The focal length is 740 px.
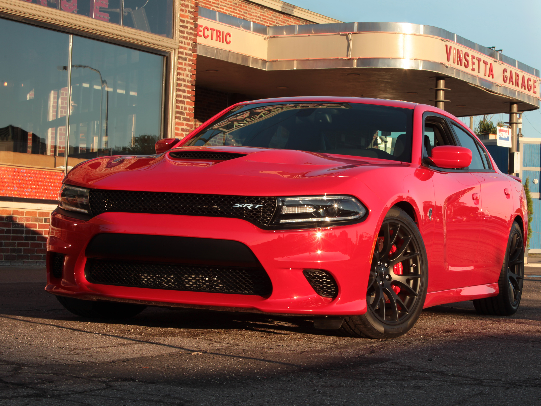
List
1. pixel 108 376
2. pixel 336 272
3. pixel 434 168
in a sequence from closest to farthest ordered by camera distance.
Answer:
pixel 108 376 < pixel 336 272 < pixel 434 168

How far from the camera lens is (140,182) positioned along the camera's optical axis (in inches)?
164

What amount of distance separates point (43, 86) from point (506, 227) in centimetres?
721

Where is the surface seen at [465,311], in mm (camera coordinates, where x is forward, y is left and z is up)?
(6608, -1737, -968)

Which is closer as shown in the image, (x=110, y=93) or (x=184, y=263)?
(x=184, y=263)

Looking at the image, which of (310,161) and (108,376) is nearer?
(108,376)

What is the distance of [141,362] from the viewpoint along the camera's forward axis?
11.4 feet

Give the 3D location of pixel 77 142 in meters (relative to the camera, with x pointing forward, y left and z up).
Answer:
(11.19, 2.89, 0.91)

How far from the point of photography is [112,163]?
15.1 feet

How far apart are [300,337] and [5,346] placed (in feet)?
5.38

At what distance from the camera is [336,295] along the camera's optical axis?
3.98 m

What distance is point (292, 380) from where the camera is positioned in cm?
317

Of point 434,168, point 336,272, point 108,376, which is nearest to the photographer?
point 108,376

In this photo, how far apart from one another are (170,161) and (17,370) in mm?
1650

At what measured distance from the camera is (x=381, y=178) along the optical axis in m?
4.32

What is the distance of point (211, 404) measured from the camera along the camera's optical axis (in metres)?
2.72

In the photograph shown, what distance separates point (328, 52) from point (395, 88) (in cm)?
351

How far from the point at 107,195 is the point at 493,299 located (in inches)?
138

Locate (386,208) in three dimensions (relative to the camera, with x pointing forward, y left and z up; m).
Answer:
(4.25, -0.66, -0.03)

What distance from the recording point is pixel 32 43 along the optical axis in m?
10.6

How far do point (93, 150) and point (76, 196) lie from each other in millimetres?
7251

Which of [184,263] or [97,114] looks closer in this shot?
[184,263]

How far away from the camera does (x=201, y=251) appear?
3.92 meters
